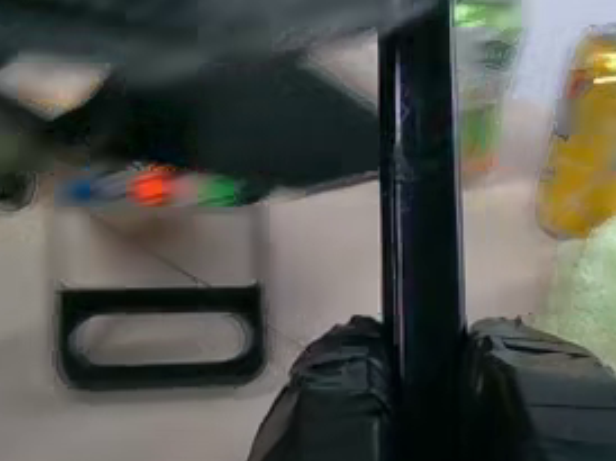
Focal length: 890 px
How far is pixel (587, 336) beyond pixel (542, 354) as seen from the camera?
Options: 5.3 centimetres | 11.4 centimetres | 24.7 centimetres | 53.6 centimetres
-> 24.7 centimetres
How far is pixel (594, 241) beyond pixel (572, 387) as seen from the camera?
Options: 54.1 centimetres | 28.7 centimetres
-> 28.7 centimetres
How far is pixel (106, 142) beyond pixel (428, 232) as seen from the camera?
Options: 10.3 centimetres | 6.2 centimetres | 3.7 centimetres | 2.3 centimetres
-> 6.2 centimetres
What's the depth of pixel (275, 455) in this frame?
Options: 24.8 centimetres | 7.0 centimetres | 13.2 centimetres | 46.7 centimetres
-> 7.0 centimetres
